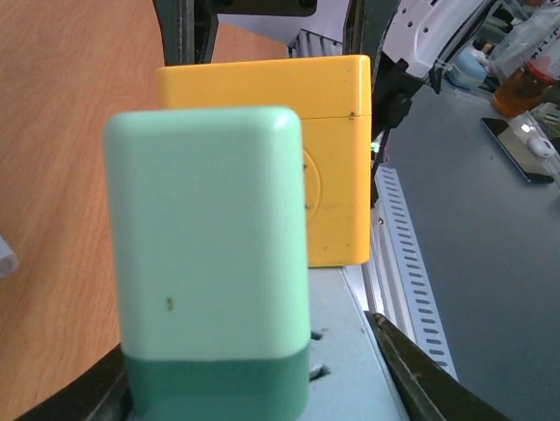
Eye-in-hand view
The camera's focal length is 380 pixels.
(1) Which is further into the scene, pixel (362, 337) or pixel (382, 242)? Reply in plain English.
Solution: Given pixel (362, 337) and pixel (382, 242), the farther one from the lens is pixel (382, 242).
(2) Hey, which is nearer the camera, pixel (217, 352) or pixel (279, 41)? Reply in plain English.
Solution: Of pixel (217, 352) and pixel (279, 41), the camera is closer to pixel (217, 352).
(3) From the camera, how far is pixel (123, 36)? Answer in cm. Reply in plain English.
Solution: The distance between the lens and pixel (123, 36) is 51.3 cm.
